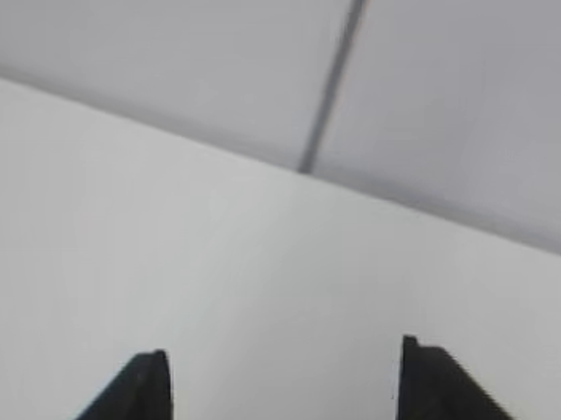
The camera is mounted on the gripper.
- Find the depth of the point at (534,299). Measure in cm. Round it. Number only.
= 38
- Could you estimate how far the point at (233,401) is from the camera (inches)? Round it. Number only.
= 13
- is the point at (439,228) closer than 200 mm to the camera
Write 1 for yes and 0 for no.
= 0
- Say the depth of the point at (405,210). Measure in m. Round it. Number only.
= 0.40
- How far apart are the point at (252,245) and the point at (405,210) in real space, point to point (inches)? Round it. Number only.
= 3
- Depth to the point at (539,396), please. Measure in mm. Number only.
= 344
